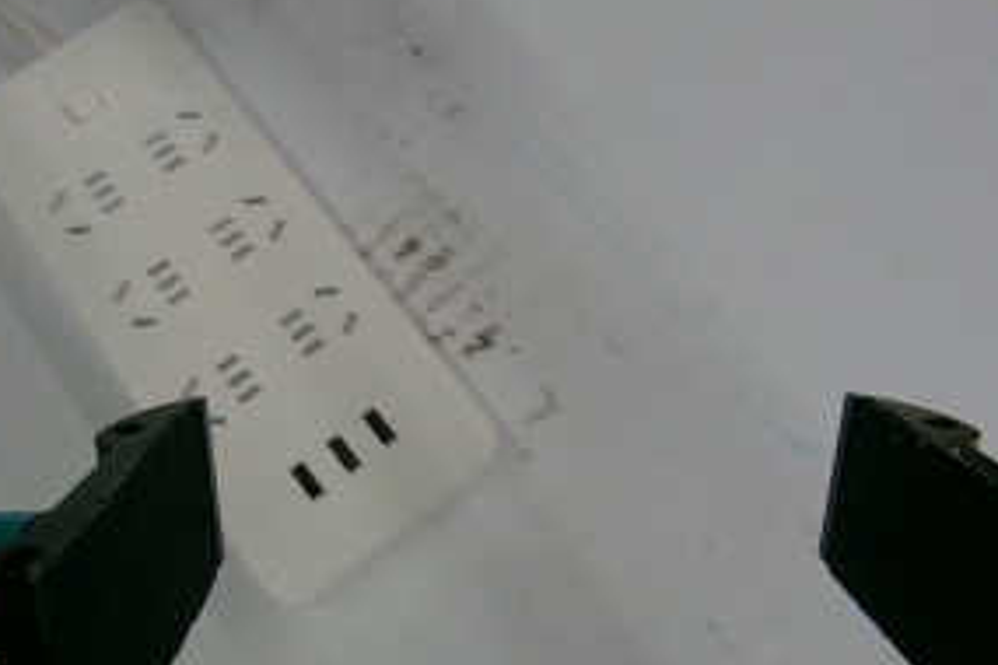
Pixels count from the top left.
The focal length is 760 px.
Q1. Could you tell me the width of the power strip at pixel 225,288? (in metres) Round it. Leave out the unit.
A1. 0.08

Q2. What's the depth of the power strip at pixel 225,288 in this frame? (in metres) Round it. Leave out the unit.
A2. 0.25

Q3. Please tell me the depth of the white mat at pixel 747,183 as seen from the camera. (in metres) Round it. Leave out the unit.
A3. 0.29

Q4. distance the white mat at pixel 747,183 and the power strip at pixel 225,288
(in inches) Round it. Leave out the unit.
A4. 8

